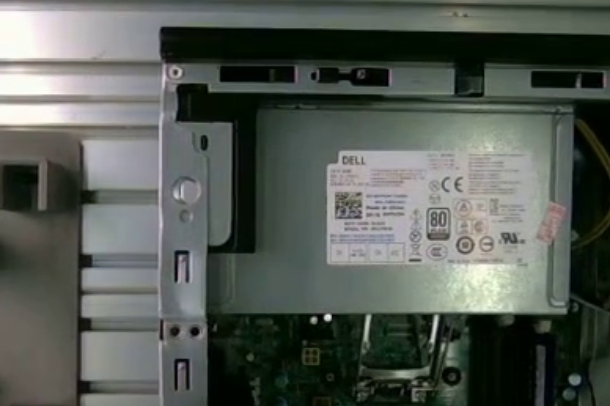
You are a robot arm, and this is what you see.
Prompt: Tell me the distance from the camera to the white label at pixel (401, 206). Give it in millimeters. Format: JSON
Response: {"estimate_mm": 233}

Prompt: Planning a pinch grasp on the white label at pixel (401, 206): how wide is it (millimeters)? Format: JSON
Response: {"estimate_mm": 42}

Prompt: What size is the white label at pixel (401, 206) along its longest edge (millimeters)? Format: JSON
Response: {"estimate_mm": 77}

